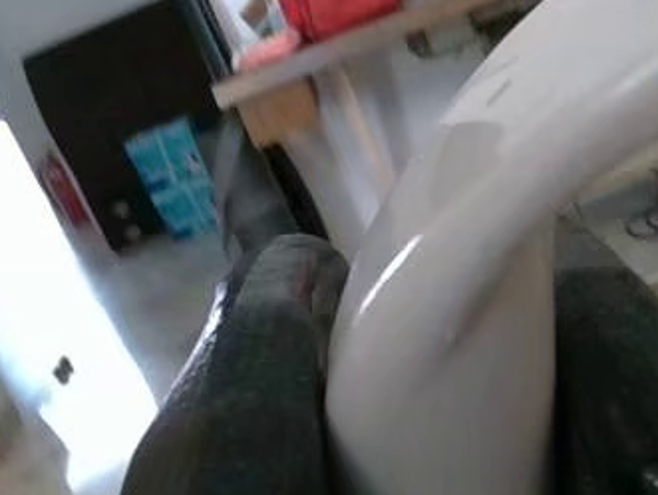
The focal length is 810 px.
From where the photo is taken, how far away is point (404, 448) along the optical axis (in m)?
0.064

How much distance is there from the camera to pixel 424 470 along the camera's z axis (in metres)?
0.064

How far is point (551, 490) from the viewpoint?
6.6 cm

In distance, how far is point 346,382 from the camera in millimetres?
65
